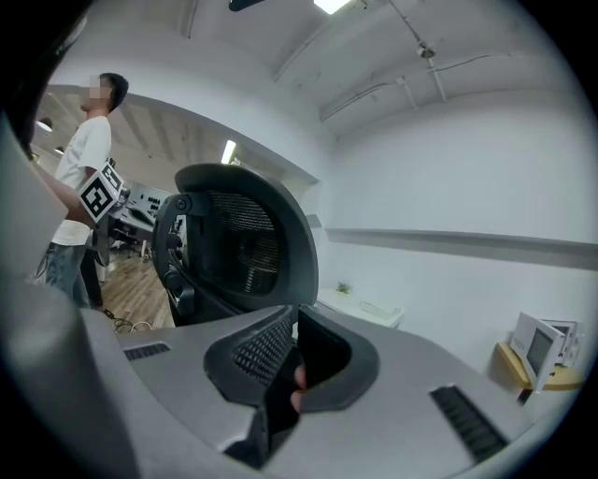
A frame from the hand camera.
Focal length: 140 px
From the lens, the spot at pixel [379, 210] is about 1.34 m away.
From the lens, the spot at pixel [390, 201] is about 1.26 m away.
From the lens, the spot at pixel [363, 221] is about 1.47 m away.
